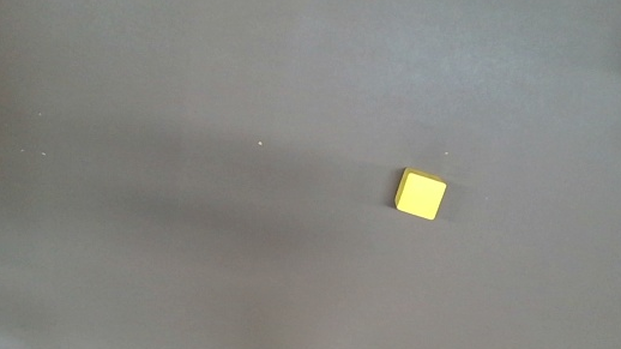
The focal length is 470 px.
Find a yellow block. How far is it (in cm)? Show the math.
Pixel: (420, 193)
Edge pixels: (397, 186), (442, 201)
Apparent size = sqrt((442 - 397)^2 + (201 - 186)^2) = 47 px
Actual size ≈ 5.8 cm
Depth = focal length * actual size / apparent size = 470 * 5.8 / 47 = 58.0 cm
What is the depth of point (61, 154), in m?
0.655
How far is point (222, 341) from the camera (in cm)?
71.5
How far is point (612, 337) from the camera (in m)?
0.651
